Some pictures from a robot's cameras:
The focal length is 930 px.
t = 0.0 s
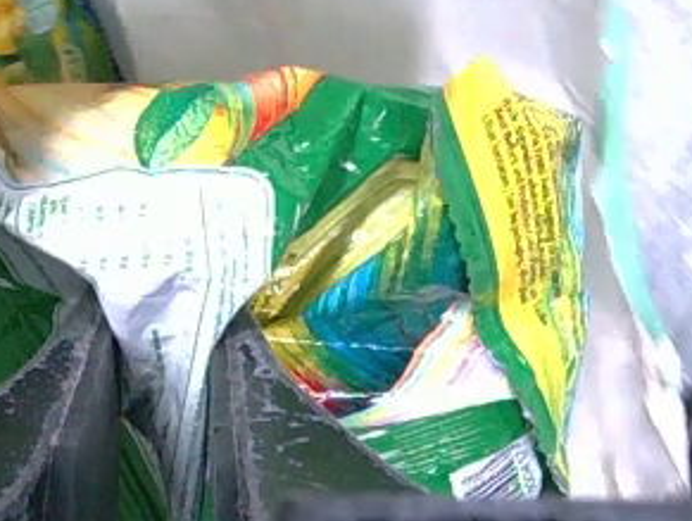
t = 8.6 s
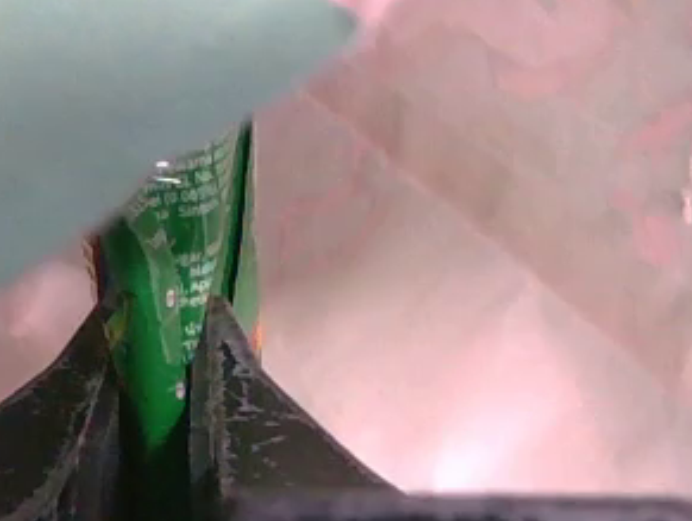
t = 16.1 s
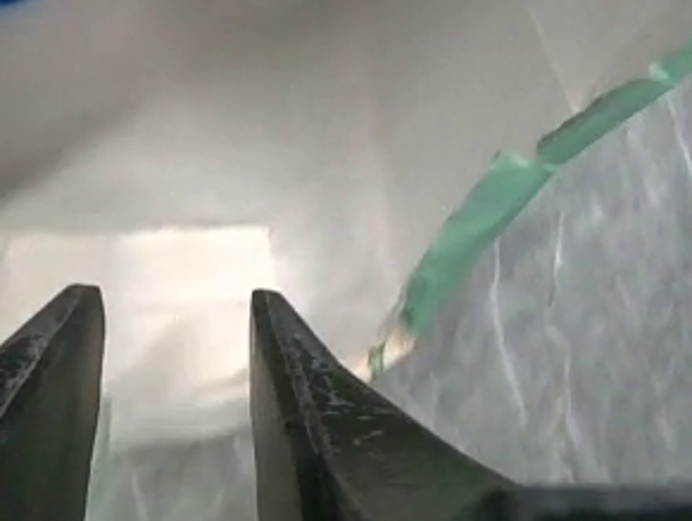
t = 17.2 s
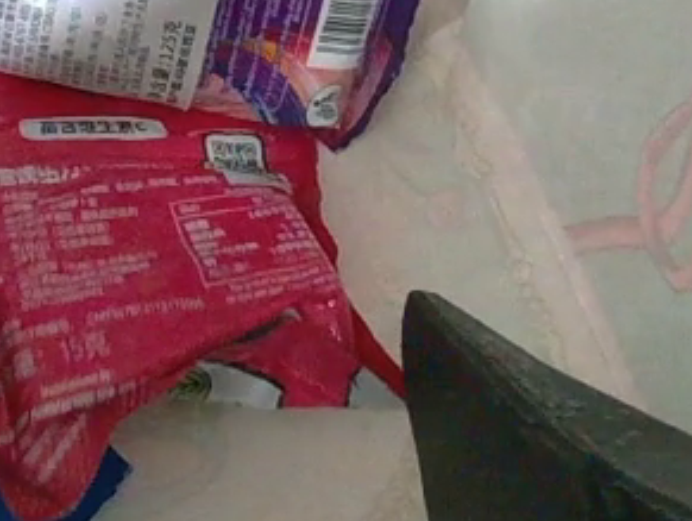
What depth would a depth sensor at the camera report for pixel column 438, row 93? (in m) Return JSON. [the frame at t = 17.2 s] {"estimate_m": 0.230}
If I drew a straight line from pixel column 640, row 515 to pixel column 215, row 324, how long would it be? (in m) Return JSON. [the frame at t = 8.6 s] {"estimate_m": 0.087}
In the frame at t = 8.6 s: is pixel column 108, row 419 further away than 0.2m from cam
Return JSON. {"estimate": false}
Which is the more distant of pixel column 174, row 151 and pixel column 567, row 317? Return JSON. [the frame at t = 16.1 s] {"estimate": "pixel column 567, row 317"}
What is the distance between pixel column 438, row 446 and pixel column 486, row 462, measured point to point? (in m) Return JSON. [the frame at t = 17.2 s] {"estimate_m": 0.022}
